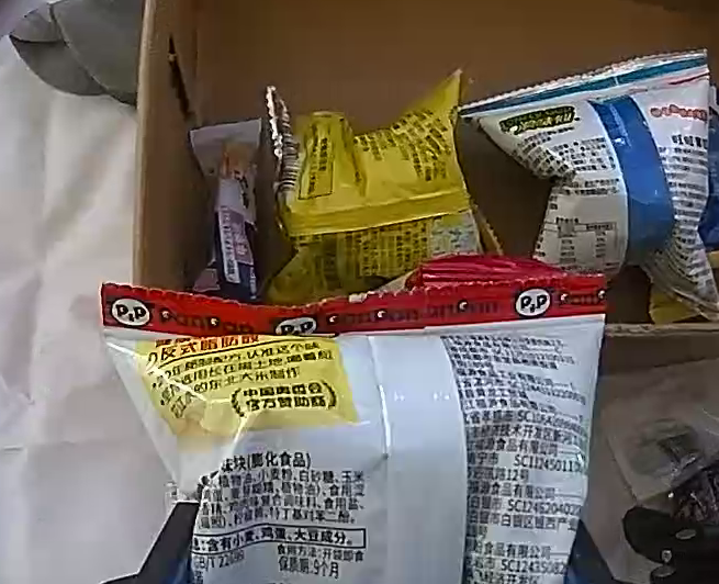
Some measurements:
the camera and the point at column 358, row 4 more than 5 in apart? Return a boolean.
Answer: True
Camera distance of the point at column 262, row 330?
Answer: 13.1 cm
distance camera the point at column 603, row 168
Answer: 22.4 cm
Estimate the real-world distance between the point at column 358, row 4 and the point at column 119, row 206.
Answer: 13.7 cm
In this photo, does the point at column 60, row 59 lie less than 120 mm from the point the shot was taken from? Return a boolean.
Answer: False
